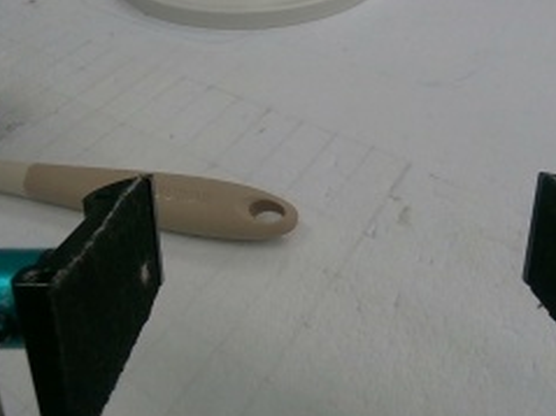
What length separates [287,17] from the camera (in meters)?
0.32

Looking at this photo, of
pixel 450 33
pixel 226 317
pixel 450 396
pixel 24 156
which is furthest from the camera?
pixel 450 33

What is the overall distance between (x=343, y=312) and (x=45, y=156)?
16.1 centimetres

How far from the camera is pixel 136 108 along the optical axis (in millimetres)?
266

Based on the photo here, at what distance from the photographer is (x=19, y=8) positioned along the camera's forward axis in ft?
1.14

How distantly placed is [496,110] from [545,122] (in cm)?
2.4

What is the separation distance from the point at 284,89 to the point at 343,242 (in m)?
0.11

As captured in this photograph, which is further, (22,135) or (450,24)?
(450,24)

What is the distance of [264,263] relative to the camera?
197 millimetres

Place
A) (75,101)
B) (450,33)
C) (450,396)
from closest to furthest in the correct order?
(450,396) → (75,101) → (450,33)

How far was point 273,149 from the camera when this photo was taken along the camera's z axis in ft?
0.79

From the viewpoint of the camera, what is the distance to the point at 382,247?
0.655 ft

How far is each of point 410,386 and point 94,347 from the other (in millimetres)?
119

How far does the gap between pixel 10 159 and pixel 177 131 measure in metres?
0.08

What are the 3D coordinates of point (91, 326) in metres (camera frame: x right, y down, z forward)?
(-0.026, 0.017, 0.073)

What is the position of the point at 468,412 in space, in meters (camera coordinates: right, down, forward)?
(0.059, 0.063, 0.157)

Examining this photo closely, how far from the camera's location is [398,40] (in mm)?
302

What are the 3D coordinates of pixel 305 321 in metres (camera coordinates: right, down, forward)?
(0.010, 0.040, 0.180)

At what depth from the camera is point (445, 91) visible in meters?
0.27

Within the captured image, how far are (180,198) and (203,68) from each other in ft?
0.39

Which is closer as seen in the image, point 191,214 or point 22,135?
point 191,214

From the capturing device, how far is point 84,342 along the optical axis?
7.1 cm
